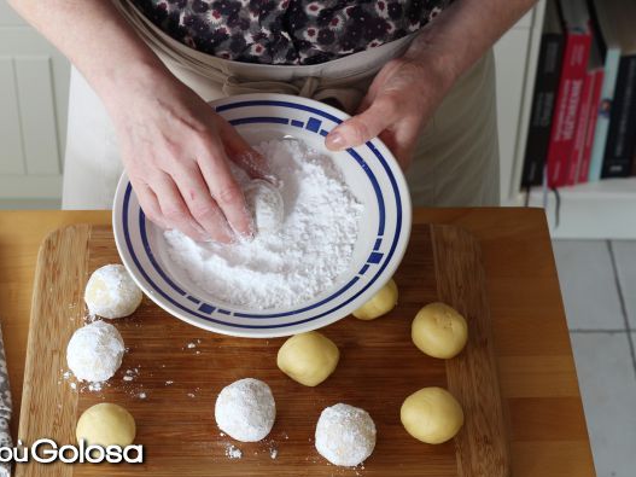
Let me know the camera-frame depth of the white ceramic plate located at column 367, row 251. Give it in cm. 111.5
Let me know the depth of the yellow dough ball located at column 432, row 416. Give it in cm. 108.1
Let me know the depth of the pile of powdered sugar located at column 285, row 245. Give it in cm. 112.9
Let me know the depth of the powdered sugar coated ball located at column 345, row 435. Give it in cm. 107.1
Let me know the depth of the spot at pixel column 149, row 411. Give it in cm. 111.8
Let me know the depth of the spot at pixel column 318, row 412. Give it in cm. 112.2
